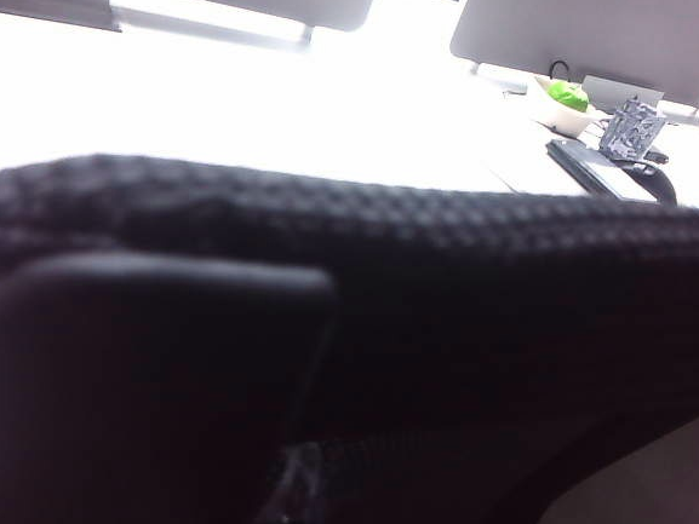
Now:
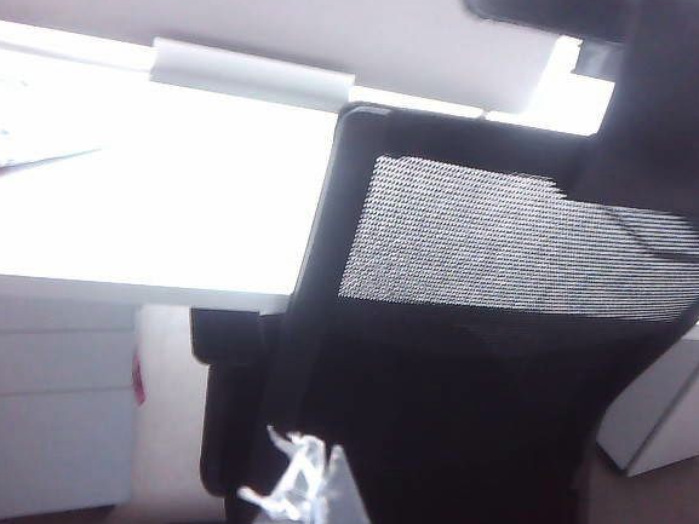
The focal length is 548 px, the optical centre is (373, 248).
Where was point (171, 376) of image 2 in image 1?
out of view
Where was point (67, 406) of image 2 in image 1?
out of view
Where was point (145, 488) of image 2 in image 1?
out of view
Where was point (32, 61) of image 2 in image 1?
out of view
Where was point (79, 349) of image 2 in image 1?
out of view
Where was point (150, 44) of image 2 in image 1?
out of view
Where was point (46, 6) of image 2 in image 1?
out of view
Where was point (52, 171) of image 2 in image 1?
out of view
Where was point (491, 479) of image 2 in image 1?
out of view
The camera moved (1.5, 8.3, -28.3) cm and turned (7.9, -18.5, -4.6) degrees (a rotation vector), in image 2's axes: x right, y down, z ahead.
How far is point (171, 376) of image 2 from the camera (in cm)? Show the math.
In image 1: out of view, so can't triangulate
Depth by eye ≈ 129.2 cm
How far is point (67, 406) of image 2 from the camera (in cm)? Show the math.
In image 1: out of view, so can't triangulate
Depth by eye ≈ 85.8 cm
